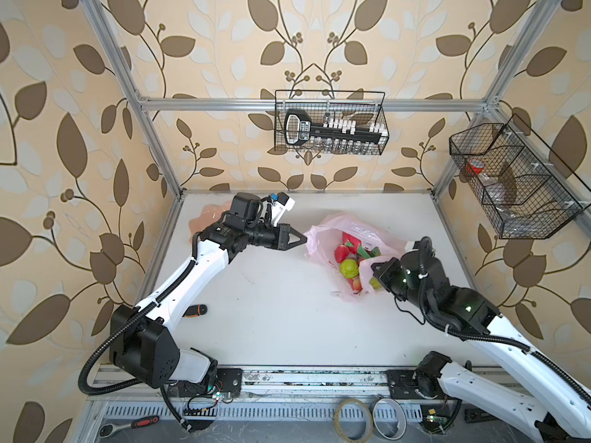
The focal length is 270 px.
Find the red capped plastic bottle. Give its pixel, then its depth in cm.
(472, 164), 88.7 cm
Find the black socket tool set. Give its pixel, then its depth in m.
(361, 139), 0.866 m
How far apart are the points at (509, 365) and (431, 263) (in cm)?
19.4
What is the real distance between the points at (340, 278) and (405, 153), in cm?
58.2
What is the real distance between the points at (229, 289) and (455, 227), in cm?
103.6
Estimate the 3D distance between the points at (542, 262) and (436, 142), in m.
0.532
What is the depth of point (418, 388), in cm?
72.8
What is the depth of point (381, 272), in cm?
62.2
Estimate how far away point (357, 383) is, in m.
0.763
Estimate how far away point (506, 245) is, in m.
0.876
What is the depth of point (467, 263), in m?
1.054
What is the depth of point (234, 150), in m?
1.094
